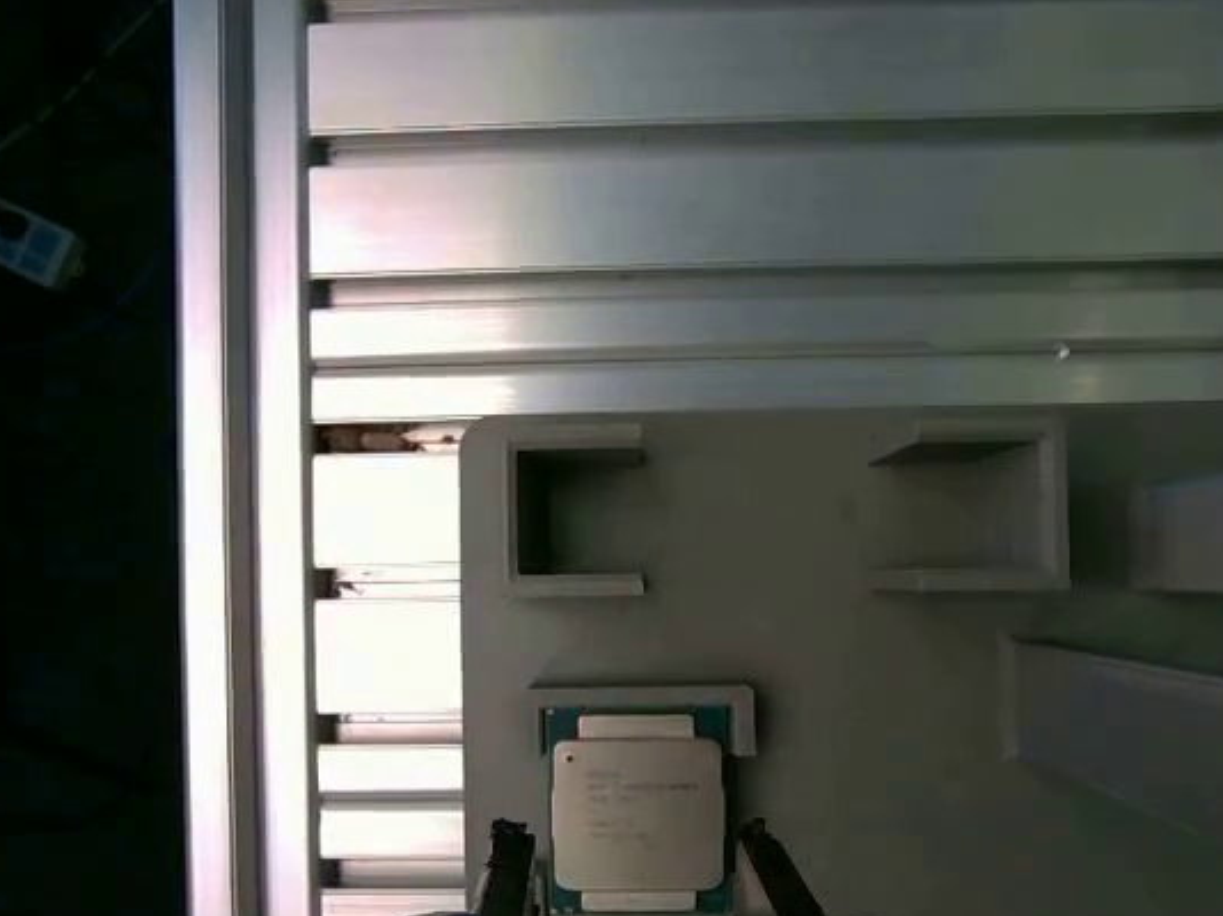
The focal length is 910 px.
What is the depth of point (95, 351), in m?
1.088
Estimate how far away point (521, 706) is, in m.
0.238
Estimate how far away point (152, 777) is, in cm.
109.0
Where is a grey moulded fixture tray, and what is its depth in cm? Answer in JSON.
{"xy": [972, 486], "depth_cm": 23.5}
